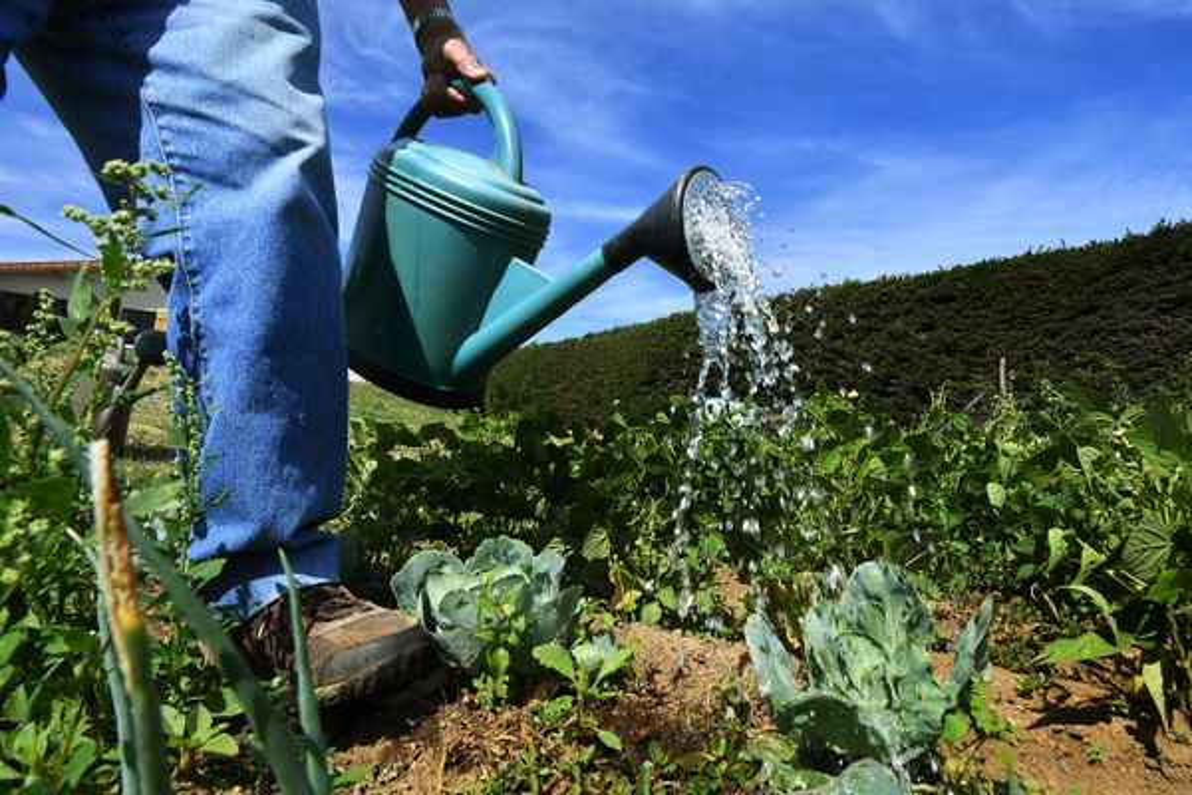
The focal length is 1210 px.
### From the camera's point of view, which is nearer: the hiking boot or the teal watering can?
the hiking boot

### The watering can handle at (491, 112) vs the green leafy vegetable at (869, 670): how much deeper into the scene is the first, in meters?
0.70 metres

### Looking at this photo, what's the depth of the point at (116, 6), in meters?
1.38 metres

